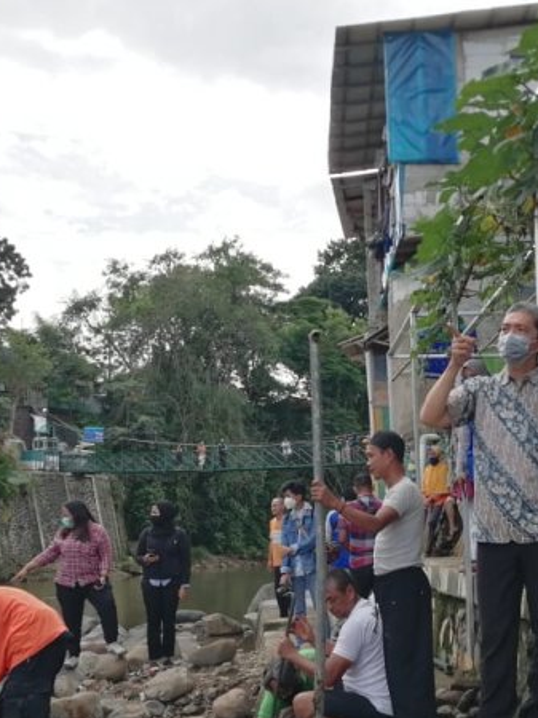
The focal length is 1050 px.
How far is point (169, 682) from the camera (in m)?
7.88
